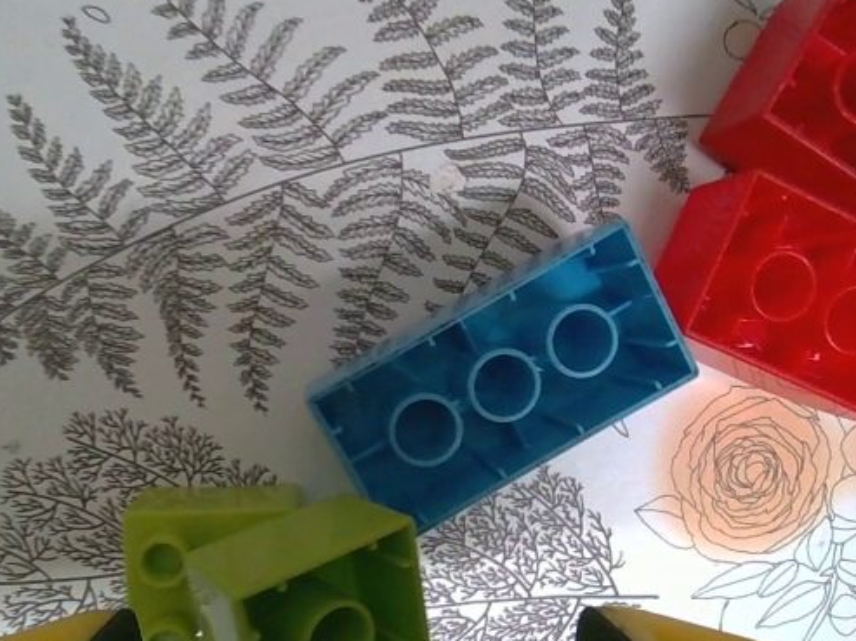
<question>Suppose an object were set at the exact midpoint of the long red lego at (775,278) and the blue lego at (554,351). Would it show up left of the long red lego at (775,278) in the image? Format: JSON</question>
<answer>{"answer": "yes"}</answer>
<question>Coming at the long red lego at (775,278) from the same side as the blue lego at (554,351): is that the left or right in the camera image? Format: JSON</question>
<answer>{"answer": "left"}</answer>
